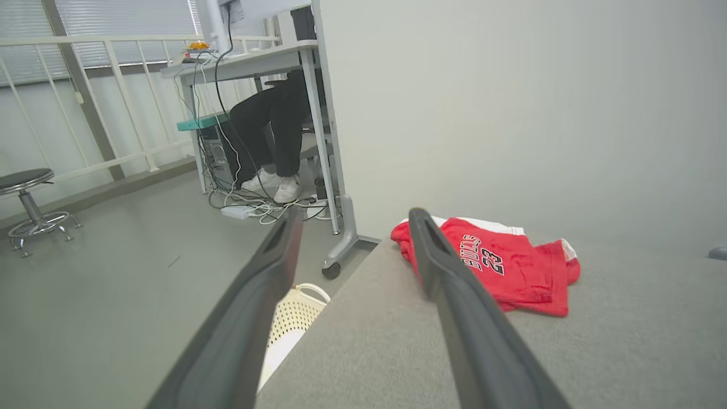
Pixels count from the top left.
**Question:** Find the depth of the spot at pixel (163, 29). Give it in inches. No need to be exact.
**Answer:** The depth is 92 inches.

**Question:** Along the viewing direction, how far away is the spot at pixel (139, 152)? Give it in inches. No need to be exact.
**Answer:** It's 97 inches away.

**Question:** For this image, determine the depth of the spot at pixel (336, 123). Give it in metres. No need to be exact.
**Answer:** The camera is 0.92 metres from the spot at pixel (336, 123).

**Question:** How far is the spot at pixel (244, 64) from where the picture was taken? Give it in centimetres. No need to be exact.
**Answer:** Estimated at 127 centimetres.

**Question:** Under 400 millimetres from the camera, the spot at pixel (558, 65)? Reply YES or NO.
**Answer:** NO.

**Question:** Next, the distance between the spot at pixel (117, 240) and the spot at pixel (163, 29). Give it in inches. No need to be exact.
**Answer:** roughly 74 inches

